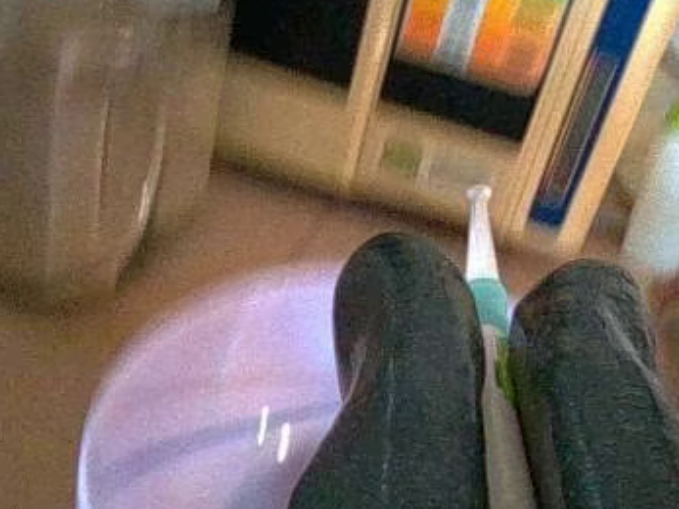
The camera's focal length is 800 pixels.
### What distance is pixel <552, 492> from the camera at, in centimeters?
Roughly 6.5 cm.

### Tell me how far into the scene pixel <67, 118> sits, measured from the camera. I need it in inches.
It's about 10.2 in away.

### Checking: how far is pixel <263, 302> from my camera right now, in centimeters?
Roughly 22.0 cm from the viewpoint.

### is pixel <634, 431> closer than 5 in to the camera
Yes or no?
Yes.

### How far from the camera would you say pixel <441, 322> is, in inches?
I'd estimate 3.2 in.

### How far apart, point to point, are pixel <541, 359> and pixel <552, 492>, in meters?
They're about 0.017 m apart.

